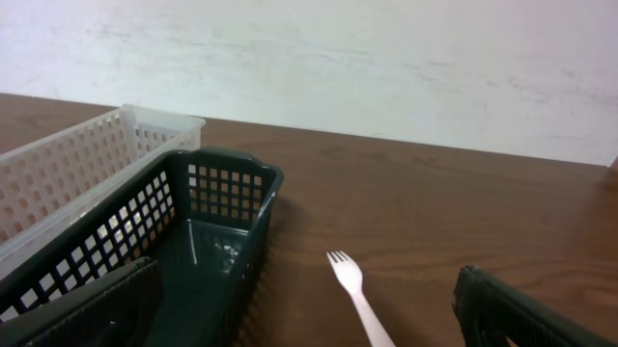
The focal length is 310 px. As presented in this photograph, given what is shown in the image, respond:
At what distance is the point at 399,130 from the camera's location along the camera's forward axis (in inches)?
23.48

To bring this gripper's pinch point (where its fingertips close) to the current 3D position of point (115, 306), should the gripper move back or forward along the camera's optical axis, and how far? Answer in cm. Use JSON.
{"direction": "back", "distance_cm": 2.0}

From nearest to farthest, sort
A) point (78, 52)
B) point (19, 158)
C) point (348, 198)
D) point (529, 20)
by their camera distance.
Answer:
point (19, 158) < point (348, 198) < point (529, 20) < point (78, 52)

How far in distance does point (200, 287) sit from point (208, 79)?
1.323 ft

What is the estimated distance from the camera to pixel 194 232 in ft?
1.126

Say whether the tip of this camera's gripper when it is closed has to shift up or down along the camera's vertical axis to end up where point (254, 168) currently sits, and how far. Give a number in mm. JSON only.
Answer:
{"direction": "up", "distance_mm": 39}

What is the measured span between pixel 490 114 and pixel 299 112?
34.8 centimetres

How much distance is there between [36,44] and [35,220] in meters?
0.427

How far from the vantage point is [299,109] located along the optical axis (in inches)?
23.13

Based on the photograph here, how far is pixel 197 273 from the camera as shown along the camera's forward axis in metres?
0.300

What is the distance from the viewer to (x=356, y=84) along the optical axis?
55.6 centimetres

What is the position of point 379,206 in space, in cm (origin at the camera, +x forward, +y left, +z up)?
(42.4, -9.8, -4.7)

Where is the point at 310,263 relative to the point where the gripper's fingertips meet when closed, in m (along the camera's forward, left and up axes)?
(0.231, -0.005, -0.061)

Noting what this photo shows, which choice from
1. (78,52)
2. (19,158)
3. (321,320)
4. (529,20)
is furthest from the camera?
(78,52)

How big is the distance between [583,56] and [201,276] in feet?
2.164

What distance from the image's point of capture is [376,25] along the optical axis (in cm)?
50.4

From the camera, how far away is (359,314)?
28.0cm

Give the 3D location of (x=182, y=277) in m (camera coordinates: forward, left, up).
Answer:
(0.293, 0.116, -0.099)

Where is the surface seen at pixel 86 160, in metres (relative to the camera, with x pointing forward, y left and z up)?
(0.360, 0.255, 0.013)

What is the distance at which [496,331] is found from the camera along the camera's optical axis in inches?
3.05

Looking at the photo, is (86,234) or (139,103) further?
(139,103)

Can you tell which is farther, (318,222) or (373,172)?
(373,172)

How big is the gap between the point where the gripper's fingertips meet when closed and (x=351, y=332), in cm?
20.2

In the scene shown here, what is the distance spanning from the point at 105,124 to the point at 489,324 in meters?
0.418

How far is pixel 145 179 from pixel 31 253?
0.098 meters

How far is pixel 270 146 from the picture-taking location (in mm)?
543
